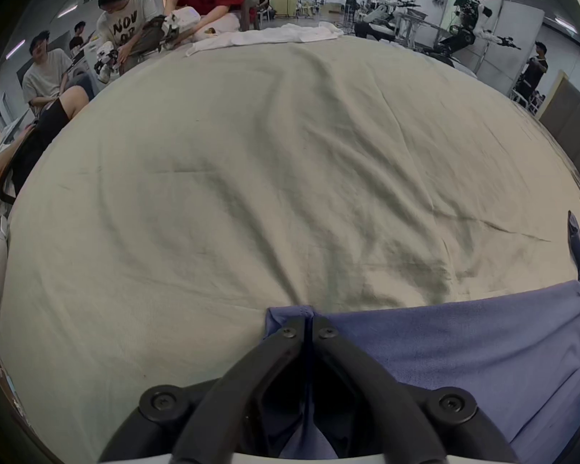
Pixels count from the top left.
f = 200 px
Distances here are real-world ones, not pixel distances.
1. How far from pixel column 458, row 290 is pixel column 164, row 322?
0.175 m
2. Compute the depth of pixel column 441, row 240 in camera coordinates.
0.110 m
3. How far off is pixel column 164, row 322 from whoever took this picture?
0.095 m
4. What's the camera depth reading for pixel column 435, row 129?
0.171 m
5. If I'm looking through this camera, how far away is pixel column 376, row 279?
0.101 m
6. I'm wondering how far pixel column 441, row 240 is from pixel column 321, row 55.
0.394 m
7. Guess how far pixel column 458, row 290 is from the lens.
0.094 m
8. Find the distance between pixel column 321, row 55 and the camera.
0.291 m
